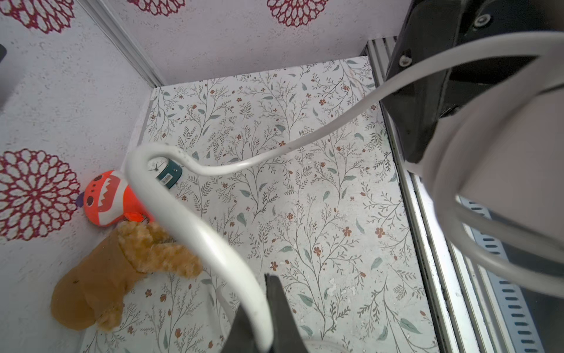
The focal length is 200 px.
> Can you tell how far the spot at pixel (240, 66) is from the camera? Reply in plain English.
Judging by eye, the spot at pixel (240, 66) is 68.7 centimetres from the camera.
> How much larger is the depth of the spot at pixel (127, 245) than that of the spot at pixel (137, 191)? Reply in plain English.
The front-to-back separation from the spot at pixel (137, 191) back to the spot at pixel (127, 245) is 32.4 centimetres.
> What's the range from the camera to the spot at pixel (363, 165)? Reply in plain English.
From the viewpoint of this photo, the spot at pixel (363, 165) is 46.1 centimetres away.
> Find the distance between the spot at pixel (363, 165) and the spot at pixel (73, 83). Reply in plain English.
The estimated distance from the spot at pixel (73, 83) to the spot at pixel (363, 165) is 70.5 centimetres.
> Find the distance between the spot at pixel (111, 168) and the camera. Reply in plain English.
The estimated depth of the spot at pixel (111, 168) from the camera is 55.3 centimetres.
